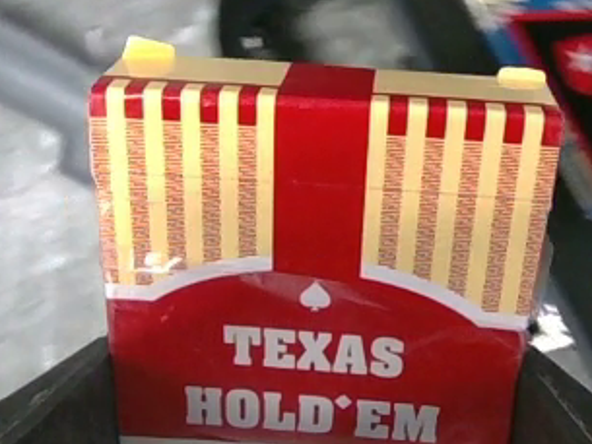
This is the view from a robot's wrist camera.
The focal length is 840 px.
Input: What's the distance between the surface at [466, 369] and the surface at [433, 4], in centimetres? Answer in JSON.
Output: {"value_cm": 12.6}
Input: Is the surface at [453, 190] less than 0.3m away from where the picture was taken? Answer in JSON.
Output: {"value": true}
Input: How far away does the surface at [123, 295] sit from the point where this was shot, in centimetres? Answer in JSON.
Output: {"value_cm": 13.0}
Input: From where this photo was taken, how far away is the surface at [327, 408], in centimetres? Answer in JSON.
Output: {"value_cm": 13.3}
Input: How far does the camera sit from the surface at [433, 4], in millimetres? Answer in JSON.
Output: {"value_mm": 224}
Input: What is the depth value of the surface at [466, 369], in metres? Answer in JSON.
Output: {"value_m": 0.128}
